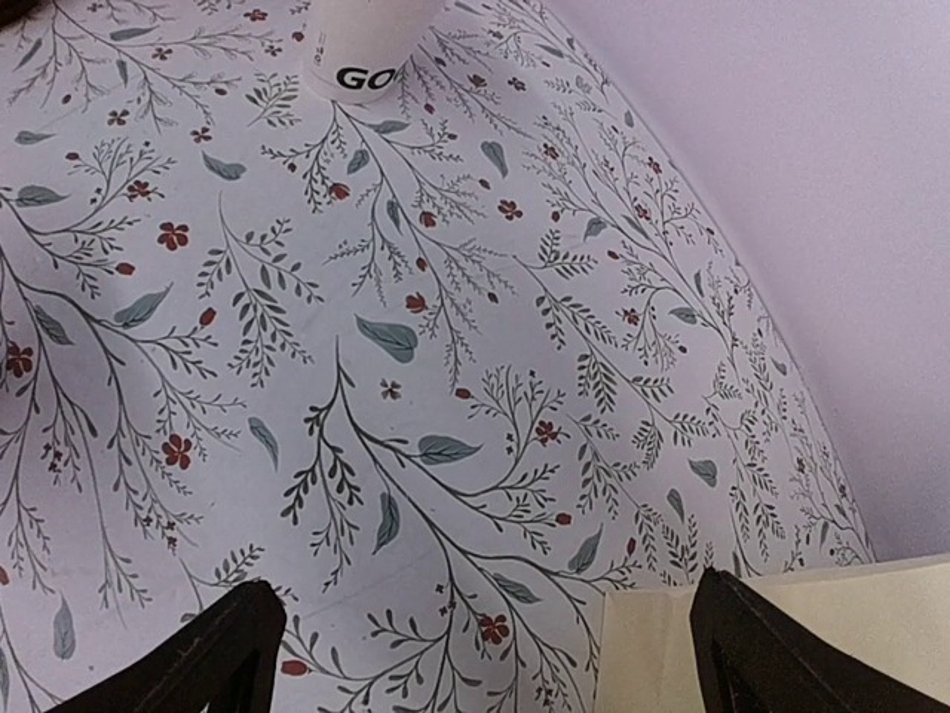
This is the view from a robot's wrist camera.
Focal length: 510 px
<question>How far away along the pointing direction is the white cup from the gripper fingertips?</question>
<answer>The white cup is 22.7cm ahead.</answer>
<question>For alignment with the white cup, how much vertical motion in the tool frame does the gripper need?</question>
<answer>Go 14.3cm up.</answer>
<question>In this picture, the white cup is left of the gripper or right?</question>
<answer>My answer: left.</answer>
